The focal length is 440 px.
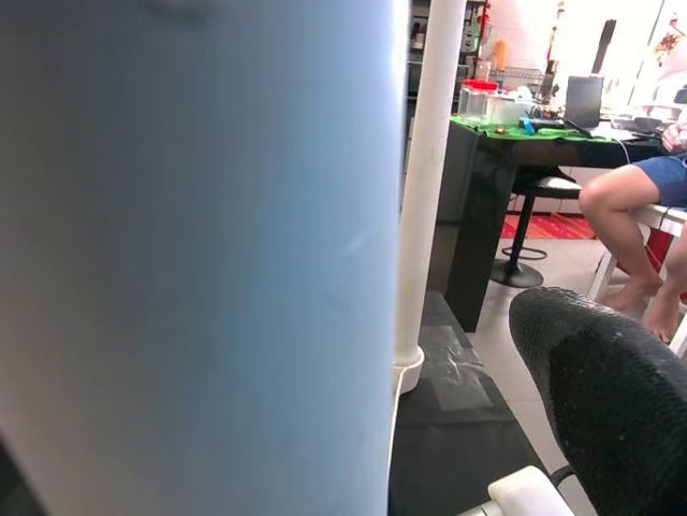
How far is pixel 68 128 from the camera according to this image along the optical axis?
0.071 meters

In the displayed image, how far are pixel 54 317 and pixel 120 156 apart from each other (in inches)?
1.37

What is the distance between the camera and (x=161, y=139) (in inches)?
2.84

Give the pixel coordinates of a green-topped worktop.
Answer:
(526, 133)

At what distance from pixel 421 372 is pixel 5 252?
499 mm

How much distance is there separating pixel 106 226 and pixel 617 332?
0.089 m

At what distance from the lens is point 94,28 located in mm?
67

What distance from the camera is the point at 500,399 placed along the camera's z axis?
0.496 meters

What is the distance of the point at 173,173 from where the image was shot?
0.244 ft

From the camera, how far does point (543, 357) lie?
83 millimetres

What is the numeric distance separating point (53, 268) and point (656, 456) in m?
0.101

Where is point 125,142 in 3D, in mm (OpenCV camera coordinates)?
(-37, -19, 72)

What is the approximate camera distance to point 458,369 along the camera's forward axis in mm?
539

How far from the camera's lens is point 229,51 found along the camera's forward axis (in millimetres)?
72

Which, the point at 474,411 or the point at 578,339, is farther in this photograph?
the point at 474,411

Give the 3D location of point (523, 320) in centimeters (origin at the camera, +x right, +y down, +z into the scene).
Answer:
(3.8, 1.4, 9.3)
